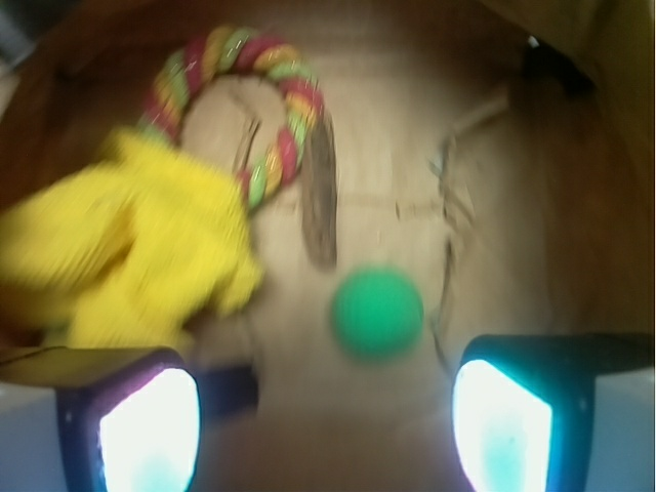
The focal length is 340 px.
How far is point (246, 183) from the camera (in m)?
0.152
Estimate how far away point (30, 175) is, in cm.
15.9
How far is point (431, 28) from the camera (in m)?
0.164
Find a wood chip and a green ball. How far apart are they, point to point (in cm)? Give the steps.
Wood chip: pixel (320, 194), depth ≈ 16.2 cm
Green ball: pixel (377, 312), depth ≈ 14.3 cm
Offset across the image ≈ 5.8 cm
Depth offset = 16.2 - 14.3 = 1.9 cm
Total distance = √(offset across the image² + depth offset²) = √(5.8² + 1.9²) = 6.1 cm
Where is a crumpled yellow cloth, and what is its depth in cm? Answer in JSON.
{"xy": [133, 247], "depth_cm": 11.1}
